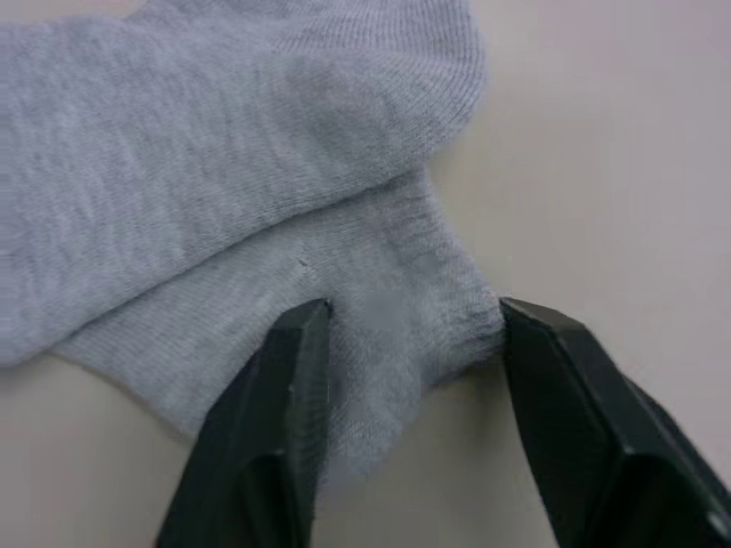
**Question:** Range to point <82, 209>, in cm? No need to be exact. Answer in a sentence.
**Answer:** In this image, the depth of point <82, 209> is roughly 9 centimeters.

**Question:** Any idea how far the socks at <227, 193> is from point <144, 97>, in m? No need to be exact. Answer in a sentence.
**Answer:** distance from the socks at <227, 193> to point <144, 97> is roughly 0.03 meters

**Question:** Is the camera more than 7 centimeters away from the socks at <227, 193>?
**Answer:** yes

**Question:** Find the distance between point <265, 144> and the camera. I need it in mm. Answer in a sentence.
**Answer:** The camera is separated from point <265, 144> by 98 millimeters.

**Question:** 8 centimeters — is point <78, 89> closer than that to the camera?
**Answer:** no

